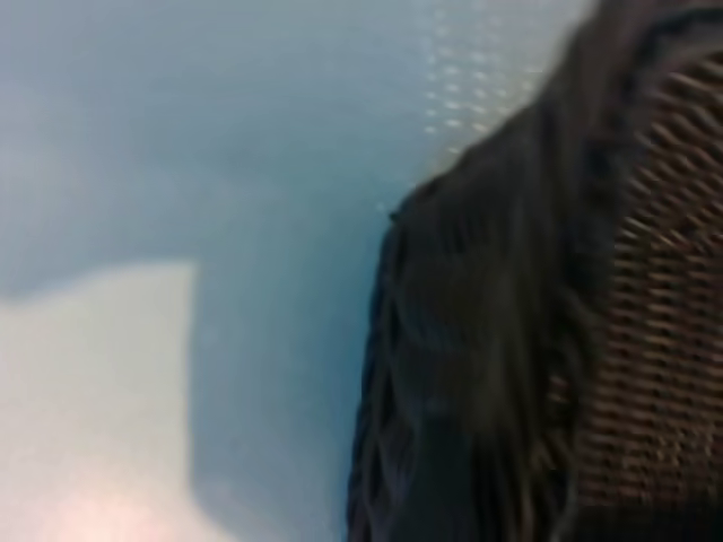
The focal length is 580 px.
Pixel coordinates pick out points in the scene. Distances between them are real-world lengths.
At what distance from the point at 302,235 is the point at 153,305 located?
45 millimetres

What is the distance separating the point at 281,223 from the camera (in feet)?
0.542

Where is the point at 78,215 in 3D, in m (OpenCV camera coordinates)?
(-0.069, -0.010, 0.139)

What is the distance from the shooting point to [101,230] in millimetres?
143

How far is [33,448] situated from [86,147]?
0.074m

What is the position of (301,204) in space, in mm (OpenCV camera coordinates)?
(-19, -15, 167)

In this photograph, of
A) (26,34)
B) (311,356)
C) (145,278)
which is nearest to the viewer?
(26,34)

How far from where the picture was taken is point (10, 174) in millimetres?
131

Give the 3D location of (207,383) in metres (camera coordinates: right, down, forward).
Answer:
(-0.045, 0.036, 0.163)

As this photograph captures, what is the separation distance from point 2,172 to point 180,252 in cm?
4.3

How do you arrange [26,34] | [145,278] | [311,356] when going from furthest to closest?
[311,356] > [145,278] > [26,34]

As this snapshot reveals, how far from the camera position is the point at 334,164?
17.0cm

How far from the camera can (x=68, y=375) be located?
144 mm

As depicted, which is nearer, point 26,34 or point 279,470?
point 26,34

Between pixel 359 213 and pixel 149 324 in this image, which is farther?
pixel 359 213

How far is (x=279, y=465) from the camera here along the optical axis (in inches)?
7.04

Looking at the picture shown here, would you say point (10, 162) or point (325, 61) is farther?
point (325, 61)

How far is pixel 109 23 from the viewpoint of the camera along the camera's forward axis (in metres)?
0.134

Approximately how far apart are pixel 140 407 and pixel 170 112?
0.251 feet

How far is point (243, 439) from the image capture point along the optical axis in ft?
0.565

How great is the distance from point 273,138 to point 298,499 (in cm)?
11.1

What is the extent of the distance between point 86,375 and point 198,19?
9.2 centimetres

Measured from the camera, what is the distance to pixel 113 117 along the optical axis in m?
0.139
